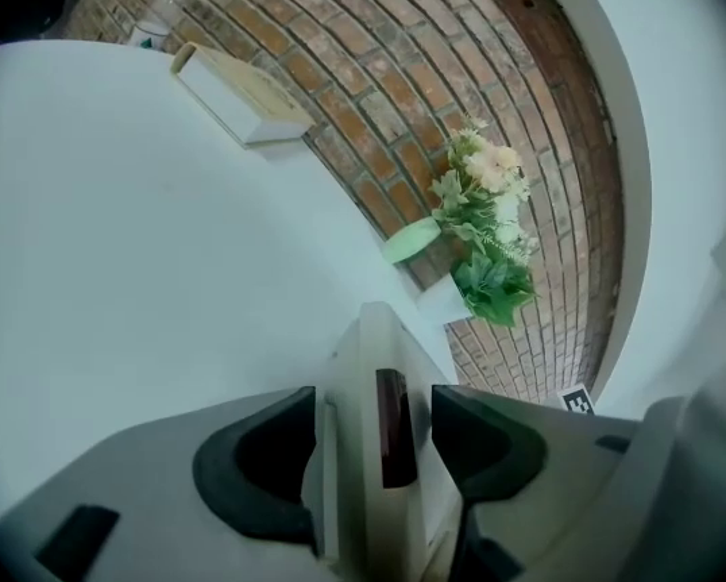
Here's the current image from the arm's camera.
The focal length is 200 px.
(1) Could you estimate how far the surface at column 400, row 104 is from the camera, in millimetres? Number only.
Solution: 311
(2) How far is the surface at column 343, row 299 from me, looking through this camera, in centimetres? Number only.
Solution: 21.9
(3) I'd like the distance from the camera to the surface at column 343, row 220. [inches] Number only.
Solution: 12.8
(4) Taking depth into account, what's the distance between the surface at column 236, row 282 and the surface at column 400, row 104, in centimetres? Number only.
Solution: 43.4
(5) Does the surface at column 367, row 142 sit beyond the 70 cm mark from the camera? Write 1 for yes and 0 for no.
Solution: 0
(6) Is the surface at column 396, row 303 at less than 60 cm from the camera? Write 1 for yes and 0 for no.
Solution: 1
